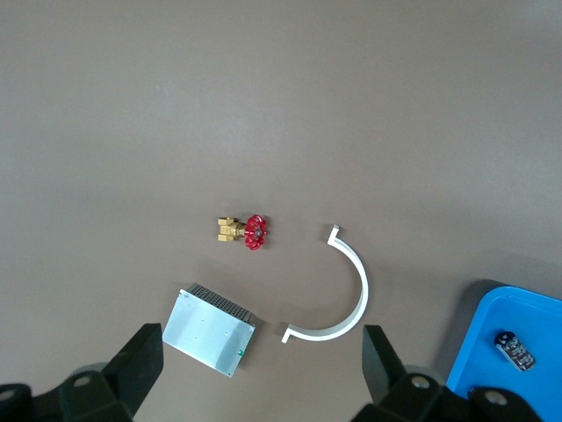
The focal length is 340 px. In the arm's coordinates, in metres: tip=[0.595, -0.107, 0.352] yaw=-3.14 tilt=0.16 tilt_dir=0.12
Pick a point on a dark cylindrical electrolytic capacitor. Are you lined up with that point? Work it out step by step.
Dark cylindrical electrolytic capacitor: at (507, 343)
Spot straight below the gripper: (315, 230)
Error right in the picture ≈ 0.263 m
Error up in the picture ≈ -0.150 m
Picture right, in the arm's axes = (cos(yaw), sin(yaw)) = (cos(-3.14), sin(-3.14)) = (-1.000, -0.002)
Picture up, in the arm's axes = (-sin(yaw), cos(yaw)) = (0.002, -1.000)
Move = error right · picture right + error up · picture up = 0.263 · (-1.000, -0.002) + (-0.150) · (0.002, -1.000) = (-0.263, 0.149) m
Target = tip + move = (0.595, -0.107) + (-0.263, 0.149) = (0.332, 0.042) m
Length of the move = √((-0.263)² + 0.149²) = 0.302 m
Lined up (within 0.02 m)? 0.302 ≥ 0.02, so no
